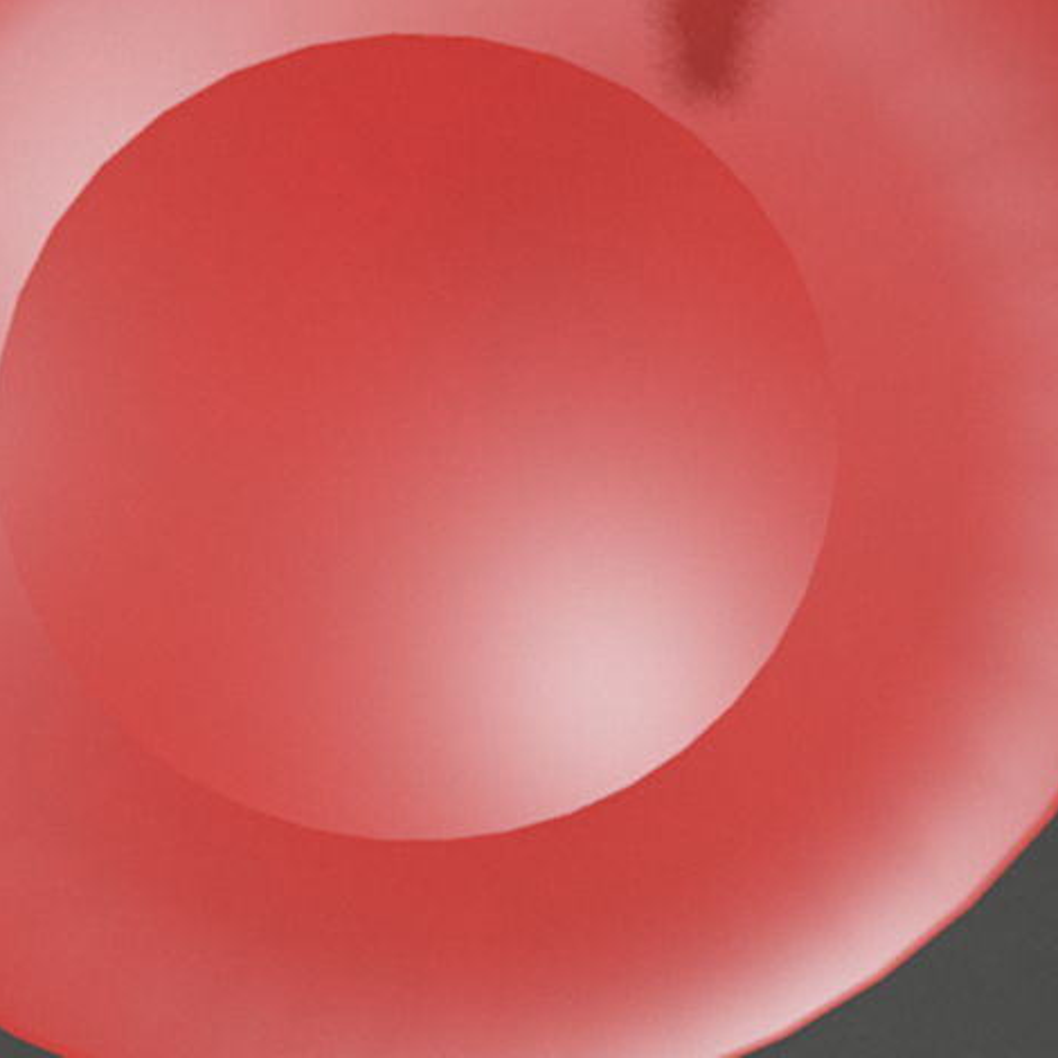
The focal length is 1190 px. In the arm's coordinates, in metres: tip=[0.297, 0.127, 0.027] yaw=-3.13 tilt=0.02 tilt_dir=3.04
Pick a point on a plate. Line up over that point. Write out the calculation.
Plate: pixel (444, 487)
Going straight down, the gripper lands at: (438, 482)
Gap right in the picture ≈ 0.001 m
Gap up in the picture ≈ -0.001 m
Picture right, in the arm's axes = (cos(yaw), sin(yaw)) = (cos(-3.13), sin(-3.13)) = (-1.000, -0.012)
Picture up, in the arm's axes = (-sin(yaw), cos(yaw)) = (0.012, -1.000)
Move = gap right · picture right + gap up · picture up = 0.001 · (-1.000, -0.012) + (-0.001) · (0.012, -1.000) = (-0.001, 0.001) m
Target = tip + move = (0.297, 0.127) + (-0.001, 0.001) = (0.296, 0.128) m
Distance to move = √((-0.001)² + 0.001²) = 0.001 m
Lined up before the move (within 0.02 m)? 0.001 < 0.02, so yes
